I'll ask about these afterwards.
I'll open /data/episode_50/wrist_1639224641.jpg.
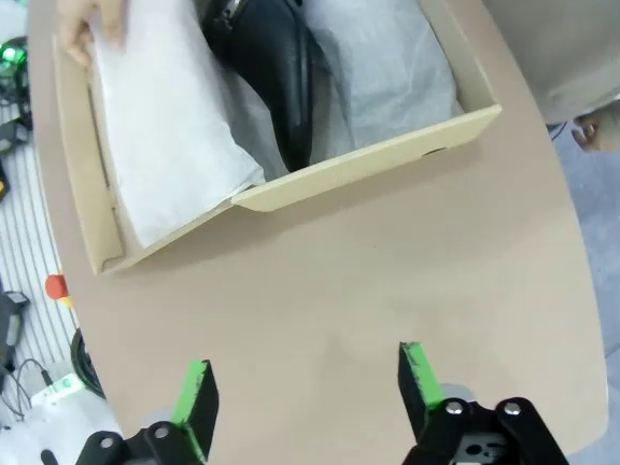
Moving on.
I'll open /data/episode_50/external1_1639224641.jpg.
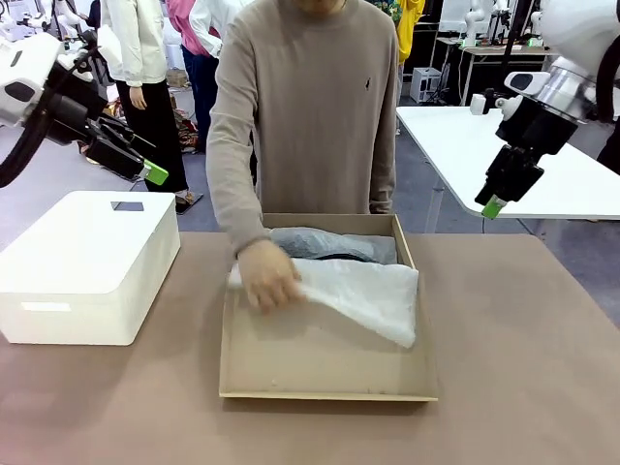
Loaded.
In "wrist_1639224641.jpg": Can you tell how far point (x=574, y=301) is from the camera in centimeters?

Its depth is about 31.8 cm.

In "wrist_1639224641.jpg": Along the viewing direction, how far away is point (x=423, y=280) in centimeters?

I'd say 36.5 cm.

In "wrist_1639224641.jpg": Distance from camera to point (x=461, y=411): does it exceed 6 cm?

yes

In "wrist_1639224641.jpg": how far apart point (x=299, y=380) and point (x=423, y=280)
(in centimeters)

Close to 17.0 cm.

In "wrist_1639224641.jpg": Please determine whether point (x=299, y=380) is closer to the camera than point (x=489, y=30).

no

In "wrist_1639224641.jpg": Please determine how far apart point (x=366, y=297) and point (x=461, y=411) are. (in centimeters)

Best guess: 28.7 cm.

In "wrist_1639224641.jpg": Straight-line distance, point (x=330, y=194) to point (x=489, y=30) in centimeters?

It's about 23.9 cm.

